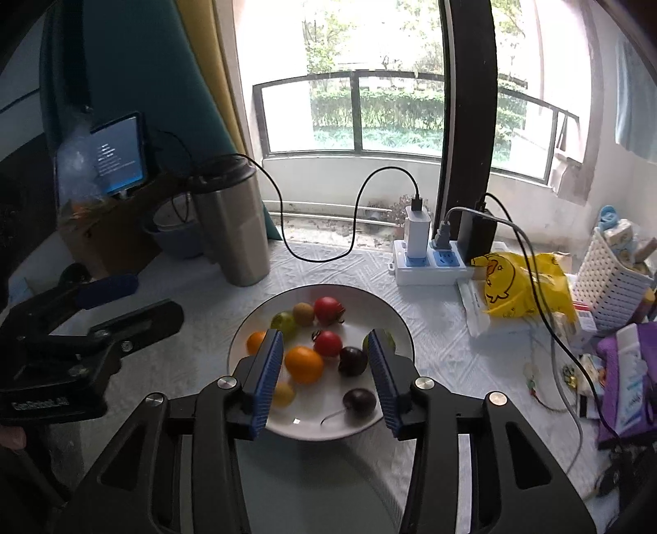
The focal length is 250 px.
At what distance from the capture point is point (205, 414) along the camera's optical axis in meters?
0.061

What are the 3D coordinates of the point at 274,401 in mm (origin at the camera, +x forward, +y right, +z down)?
(191, -43, 113)

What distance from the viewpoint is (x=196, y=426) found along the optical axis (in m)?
0.056

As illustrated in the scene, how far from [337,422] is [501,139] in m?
2.005

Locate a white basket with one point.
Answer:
(612, 284)

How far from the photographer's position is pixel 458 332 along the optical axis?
0.249 metres

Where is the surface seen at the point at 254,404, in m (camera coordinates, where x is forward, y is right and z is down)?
(0.073, -0.023, 0.045)

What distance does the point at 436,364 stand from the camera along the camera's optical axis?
22.2 cm

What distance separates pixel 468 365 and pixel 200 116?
1.462ft

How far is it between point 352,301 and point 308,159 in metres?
1.713

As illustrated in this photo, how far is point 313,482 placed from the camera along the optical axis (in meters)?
0.146

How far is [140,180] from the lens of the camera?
381mm

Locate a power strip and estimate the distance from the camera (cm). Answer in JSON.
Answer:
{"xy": [427, 263], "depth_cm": 30.7}

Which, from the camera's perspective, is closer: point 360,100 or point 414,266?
point 414,266

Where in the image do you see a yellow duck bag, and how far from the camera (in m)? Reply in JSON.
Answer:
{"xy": [522, 284], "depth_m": 0.203}

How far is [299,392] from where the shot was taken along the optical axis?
0.698ft

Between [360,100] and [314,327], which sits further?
[360,100]

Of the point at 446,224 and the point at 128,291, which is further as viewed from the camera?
the point at 446,224

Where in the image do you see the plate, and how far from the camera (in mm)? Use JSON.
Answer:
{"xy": [329, 286], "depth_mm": 288}

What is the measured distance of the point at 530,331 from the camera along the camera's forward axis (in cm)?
21.9

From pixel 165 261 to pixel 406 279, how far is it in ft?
1.353
